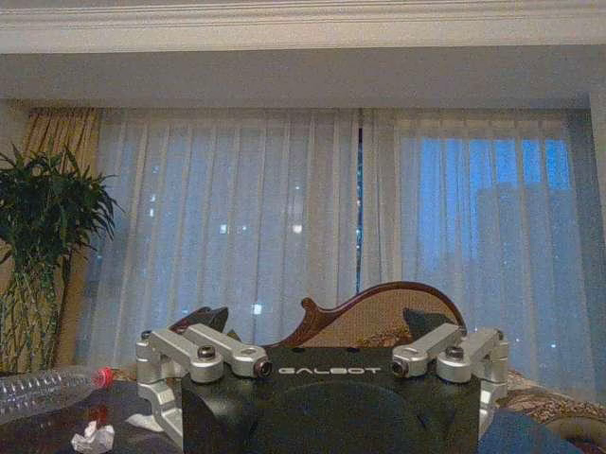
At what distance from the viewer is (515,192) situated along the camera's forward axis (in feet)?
8.65

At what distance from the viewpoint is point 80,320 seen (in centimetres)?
269.9

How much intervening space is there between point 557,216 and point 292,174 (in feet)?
6.22

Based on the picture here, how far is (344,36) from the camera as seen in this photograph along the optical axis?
1927 millimetres

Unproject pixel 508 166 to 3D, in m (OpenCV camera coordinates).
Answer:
(1.530, -0.452, 2.679)

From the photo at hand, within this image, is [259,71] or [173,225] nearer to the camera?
[259,71]

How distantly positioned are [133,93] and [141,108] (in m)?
0.45

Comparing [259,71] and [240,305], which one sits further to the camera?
[240,305]

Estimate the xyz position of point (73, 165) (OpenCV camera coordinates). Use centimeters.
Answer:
(-133.4, -37.9, 217.7)

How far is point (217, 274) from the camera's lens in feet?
8.92

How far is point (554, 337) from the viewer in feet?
7.86

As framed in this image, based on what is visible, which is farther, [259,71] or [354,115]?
[354,115]

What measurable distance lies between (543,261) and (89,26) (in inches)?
126.36

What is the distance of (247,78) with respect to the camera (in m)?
2.29

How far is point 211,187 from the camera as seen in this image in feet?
9.27

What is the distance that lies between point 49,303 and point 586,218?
136.39 inches

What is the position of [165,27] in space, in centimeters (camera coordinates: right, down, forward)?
(-74.6, -112.6, 205.3)

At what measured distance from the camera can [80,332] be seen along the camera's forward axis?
267.9cm

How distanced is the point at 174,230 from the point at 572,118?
3.06 m

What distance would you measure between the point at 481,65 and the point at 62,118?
2.97 meters

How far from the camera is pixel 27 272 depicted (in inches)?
78.39
